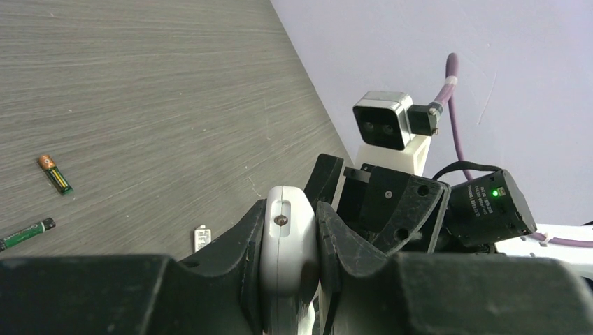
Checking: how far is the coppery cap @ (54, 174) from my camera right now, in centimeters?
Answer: Its depth is about 29.4cm.
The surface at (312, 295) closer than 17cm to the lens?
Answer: yep
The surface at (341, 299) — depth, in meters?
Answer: It's 0.064m away.
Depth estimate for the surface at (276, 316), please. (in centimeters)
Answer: It's about 9.9cm away.
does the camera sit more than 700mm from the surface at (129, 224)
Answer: nope
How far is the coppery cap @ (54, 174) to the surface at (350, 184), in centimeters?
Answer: That's roughly 28.6cm.
